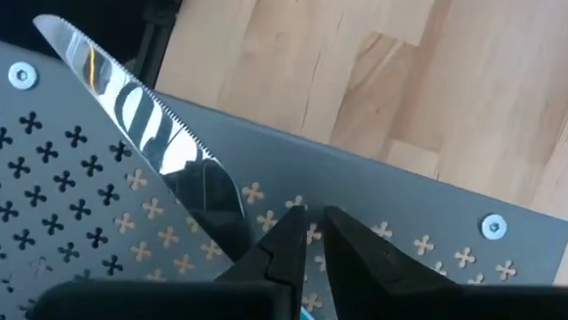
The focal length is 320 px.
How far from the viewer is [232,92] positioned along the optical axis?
264 millimetres

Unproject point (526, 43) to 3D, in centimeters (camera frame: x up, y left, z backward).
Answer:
(9.7, -20.3, -26.0)

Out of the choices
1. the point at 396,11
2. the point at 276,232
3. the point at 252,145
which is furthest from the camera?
the point at 396,11

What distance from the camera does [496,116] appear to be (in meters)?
0.264

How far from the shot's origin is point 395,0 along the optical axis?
0.849 feet

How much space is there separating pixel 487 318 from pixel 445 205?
91 mm

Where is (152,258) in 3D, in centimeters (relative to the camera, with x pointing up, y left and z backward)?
(-3.7, 5.0, -11.9)

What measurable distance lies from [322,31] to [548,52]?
19.1 cm

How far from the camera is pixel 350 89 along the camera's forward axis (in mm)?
263

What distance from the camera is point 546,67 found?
0.261 m

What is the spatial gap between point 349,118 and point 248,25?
113 millimetres

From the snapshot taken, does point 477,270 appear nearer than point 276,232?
No

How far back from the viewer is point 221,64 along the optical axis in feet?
0.862

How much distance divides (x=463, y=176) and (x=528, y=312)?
26.6cm

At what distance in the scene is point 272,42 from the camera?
261mm

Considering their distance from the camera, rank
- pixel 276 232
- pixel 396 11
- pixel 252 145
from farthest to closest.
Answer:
pixel 396 11 → pixel 252 145 → pixel 276 232

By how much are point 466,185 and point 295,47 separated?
186mm

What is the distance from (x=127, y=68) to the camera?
264 mm

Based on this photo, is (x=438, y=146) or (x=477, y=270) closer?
(x=477, y=270)

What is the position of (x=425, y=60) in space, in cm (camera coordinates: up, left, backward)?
(8.3, -11.8, -26.1)

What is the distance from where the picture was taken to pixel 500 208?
0.388 ft
